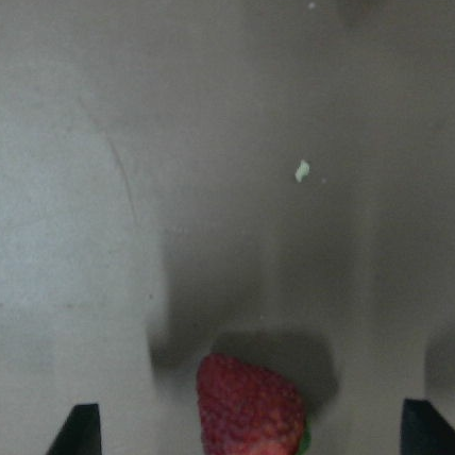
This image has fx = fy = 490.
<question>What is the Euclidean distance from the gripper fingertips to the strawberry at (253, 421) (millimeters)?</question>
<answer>24 millimetres</answer>
